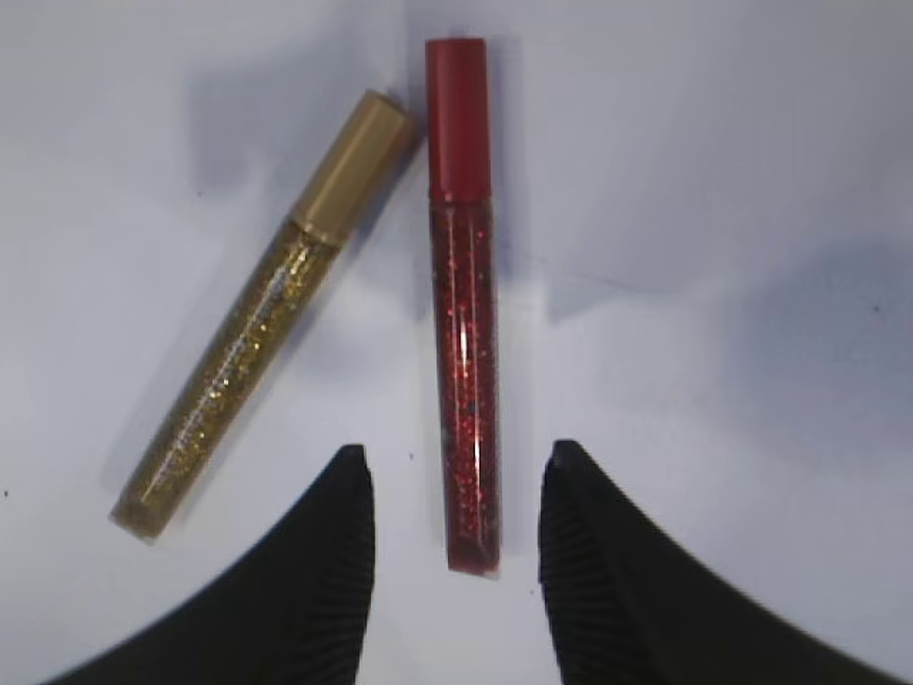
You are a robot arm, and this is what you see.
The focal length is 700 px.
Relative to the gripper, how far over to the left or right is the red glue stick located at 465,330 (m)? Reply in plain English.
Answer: 0.004 m to the right, more or less.
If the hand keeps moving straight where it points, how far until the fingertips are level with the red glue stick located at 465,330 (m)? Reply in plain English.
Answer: About 0.044 m along the axis.
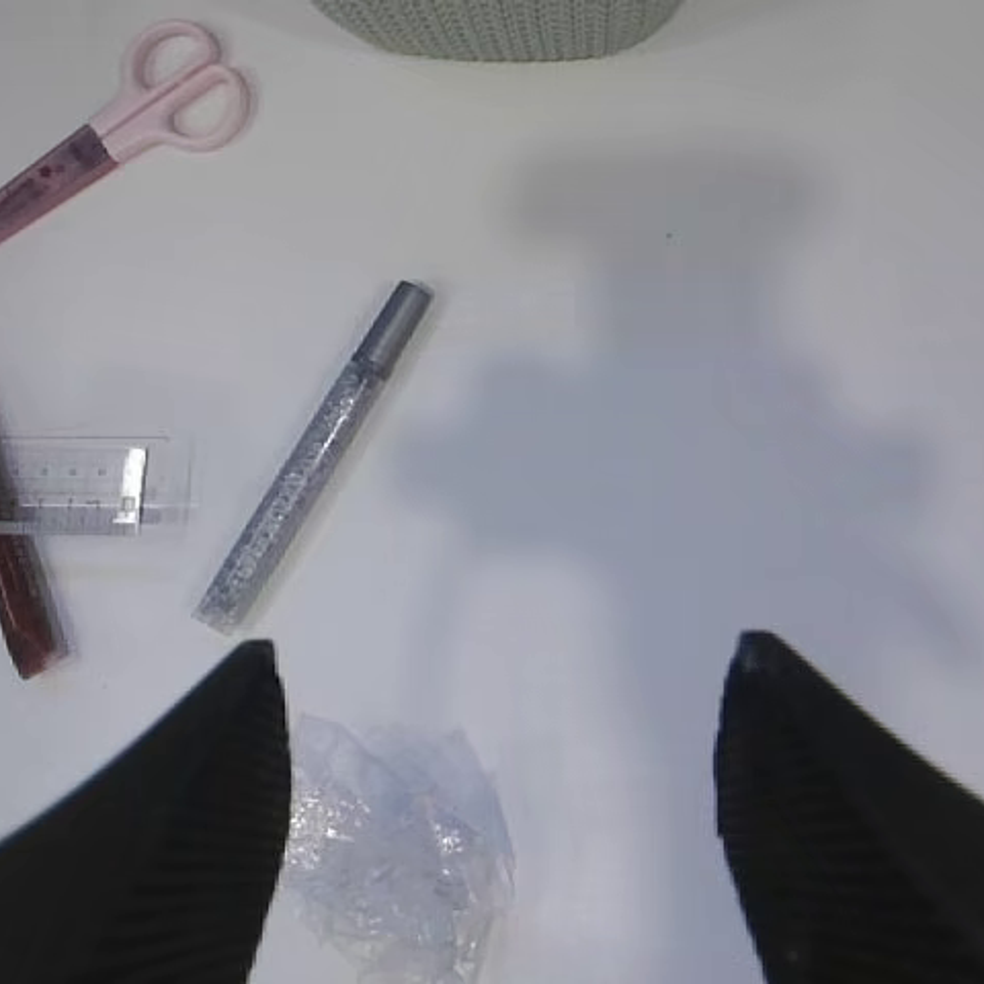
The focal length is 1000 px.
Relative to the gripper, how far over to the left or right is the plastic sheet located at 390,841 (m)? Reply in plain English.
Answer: 0.031 m to the left, more or less.
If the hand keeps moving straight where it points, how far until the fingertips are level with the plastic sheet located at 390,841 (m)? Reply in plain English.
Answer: About 0.136 m along the axis.
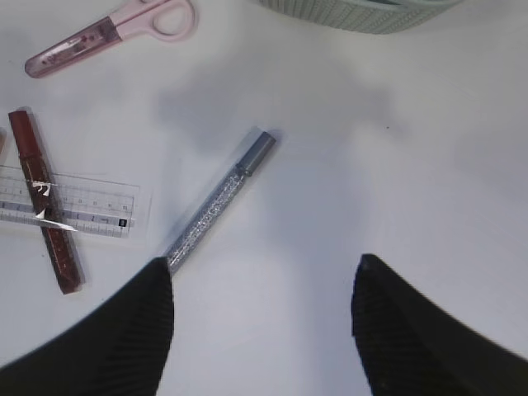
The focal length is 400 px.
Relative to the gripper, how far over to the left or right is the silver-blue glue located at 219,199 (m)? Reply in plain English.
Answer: 0.027 m to the left, more or less.
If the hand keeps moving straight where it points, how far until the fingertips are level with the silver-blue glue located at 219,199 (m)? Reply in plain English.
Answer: About 0.153 m along the axis.
